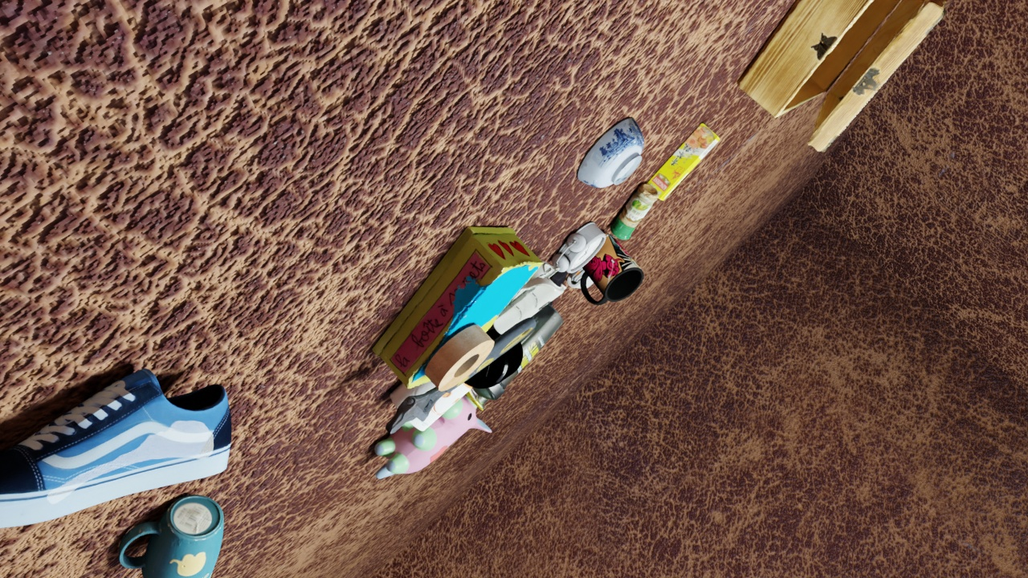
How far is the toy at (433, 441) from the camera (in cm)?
136.8
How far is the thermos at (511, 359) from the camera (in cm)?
134.6
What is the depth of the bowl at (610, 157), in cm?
102.5
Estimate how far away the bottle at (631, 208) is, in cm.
133.7
